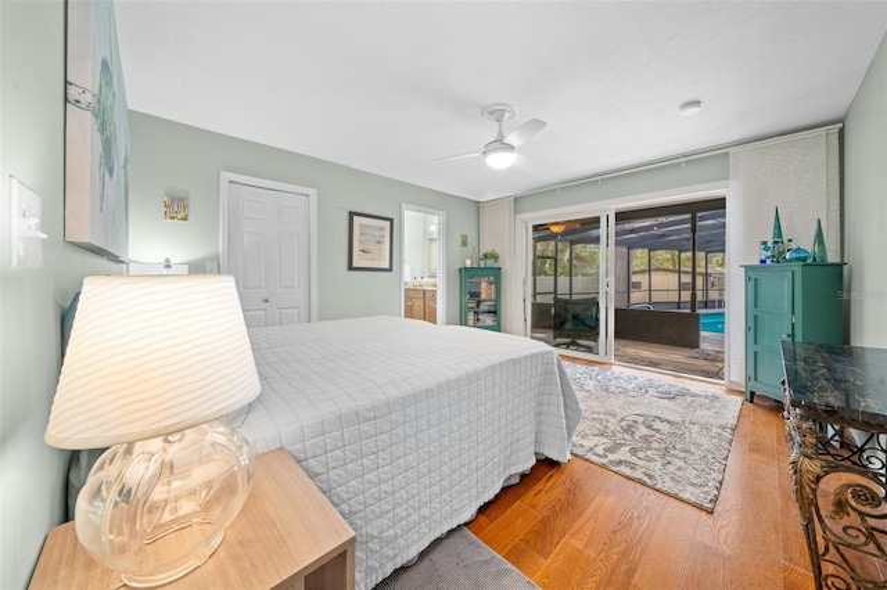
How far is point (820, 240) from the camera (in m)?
2.631
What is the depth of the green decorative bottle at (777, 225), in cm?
285.1
